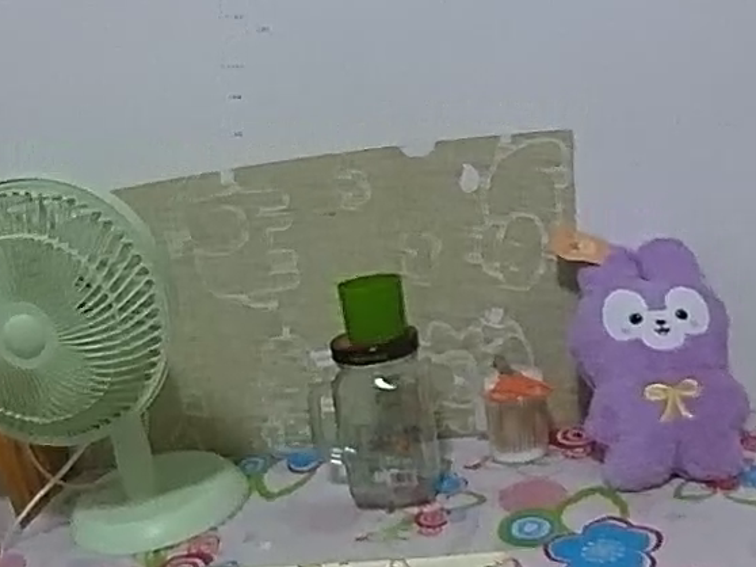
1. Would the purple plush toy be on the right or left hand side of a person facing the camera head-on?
Left.
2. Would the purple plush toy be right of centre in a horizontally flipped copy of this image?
No.
